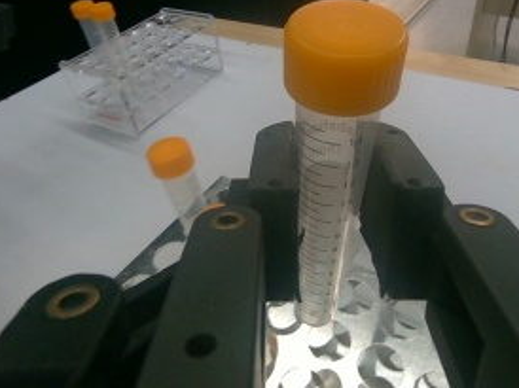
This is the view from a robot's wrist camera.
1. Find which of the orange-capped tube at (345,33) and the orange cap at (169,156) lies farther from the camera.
The orange cap, I'd say.
